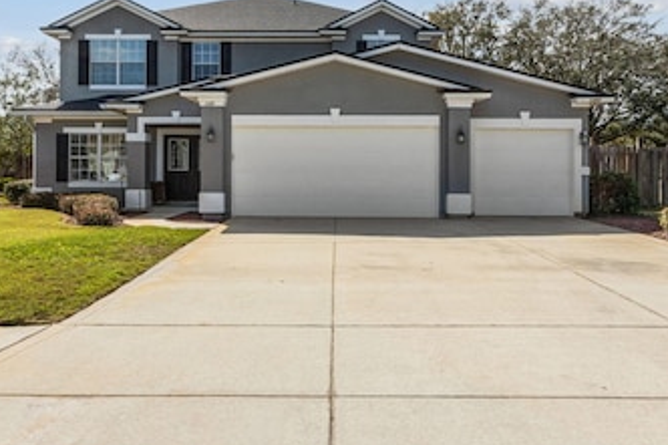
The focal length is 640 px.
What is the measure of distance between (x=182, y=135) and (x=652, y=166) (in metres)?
14.6

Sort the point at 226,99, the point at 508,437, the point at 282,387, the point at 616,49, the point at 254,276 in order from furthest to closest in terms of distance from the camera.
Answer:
the point at 616,49 → the point at 226,99 → the point at 254,276 → the point at 282,387 → the point at 508,437

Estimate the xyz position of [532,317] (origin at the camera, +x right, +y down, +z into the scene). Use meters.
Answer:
(2.03, 0.95, 6.60)

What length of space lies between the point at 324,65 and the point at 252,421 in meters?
12.1

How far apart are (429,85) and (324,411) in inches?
468

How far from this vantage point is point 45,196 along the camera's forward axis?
1924 cm

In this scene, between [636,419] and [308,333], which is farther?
[308,333]

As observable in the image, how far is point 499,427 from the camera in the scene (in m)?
4.04

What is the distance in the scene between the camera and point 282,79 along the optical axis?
15310 millimetres

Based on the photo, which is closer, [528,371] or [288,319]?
[528,371]

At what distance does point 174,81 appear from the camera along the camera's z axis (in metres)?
20.4

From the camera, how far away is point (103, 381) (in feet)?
16.1

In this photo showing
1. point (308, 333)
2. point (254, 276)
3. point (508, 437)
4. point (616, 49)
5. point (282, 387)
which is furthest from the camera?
point (616, 49)

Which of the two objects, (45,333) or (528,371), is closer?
(528,371)

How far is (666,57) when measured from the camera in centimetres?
3066

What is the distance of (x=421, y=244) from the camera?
11.5 meters

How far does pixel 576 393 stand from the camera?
15.0ft

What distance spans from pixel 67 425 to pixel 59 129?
17.3 meters

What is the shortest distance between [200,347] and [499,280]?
14.0 feet

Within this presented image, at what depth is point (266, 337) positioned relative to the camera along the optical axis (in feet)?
19.5

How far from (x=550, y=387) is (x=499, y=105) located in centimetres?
1236

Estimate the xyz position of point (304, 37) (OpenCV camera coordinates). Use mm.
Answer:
(-918, -5997, 20358)

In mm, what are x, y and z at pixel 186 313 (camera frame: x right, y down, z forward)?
(-1509, 910, 6841)
